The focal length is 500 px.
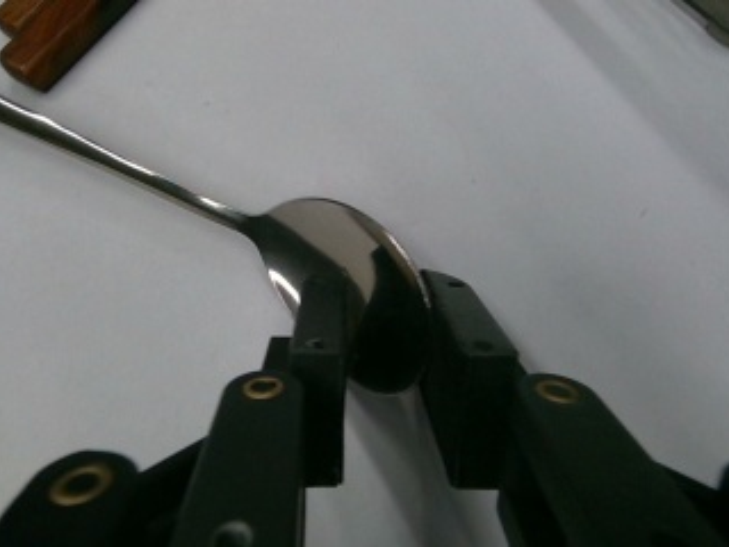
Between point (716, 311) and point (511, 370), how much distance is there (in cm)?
6.8

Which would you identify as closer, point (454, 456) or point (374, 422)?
point (454, 456)

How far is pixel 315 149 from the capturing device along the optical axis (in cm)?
13.4

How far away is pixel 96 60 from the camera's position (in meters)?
0.156

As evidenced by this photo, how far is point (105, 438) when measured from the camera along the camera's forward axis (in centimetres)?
10.9

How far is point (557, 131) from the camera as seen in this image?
130 mm

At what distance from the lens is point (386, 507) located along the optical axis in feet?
0.327

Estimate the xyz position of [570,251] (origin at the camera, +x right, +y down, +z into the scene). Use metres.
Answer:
(0.047, -0.005, 0.117)

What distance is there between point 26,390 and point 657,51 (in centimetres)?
18.4

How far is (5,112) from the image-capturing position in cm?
15.0

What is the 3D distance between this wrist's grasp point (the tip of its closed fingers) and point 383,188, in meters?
0.032

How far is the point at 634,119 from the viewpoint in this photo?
12.9 cm

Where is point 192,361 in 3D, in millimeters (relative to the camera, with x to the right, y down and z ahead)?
(-41, 21, 114)

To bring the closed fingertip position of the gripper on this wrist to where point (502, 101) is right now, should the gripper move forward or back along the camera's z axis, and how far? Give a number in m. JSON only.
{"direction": "forward", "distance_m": 0.022}

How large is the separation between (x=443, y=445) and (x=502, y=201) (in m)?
0.067

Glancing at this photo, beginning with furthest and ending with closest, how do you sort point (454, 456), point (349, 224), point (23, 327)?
point (23, 327), point (349, 224), point (454, 456)

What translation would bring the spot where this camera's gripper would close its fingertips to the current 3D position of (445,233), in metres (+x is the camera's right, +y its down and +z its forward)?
(0.018, -0.016, 0.009)

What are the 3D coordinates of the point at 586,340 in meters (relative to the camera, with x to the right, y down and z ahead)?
(0.048, 0.014, 0.109)

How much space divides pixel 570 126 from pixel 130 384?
0.126m

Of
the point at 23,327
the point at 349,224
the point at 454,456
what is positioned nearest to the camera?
the point at 454,456

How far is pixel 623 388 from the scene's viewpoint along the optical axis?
0.346 ft

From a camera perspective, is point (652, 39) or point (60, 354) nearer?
point (60, 354)

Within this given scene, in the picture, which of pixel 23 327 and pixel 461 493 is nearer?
pixel 461 493

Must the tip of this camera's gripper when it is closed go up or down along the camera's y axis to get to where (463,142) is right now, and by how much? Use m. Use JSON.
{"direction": "up", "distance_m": 0.041}

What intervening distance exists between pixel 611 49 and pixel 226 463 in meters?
0.144

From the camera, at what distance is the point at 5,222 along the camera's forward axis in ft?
0.440

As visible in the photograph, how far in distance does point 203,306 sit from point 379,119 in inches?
2.69
